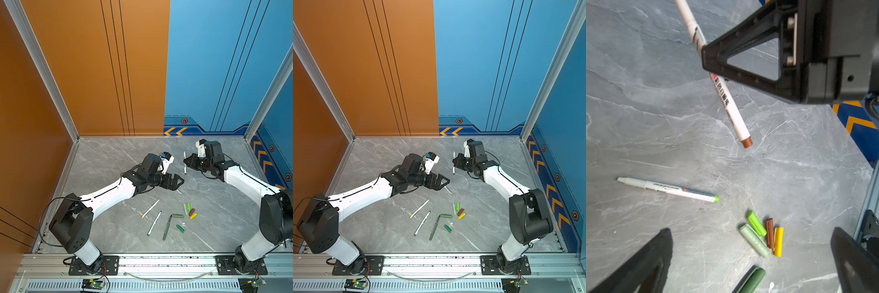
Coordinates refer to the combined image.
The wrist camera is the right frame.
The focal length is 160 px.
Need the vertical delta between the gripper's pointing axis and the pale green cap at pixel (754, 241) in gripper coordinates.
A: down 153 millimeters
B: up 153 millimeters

A: down 153 millimeters

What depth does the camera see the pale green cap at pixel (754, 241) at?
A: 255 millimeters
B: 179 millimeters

A: 255 millimeters

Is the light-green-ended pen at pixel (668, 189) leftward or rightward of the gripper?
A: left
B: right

A: left

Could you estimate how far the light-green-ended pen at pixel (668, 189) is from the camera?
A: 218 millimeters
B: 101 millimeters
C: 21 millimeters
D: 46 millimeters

A: 218 millimeters

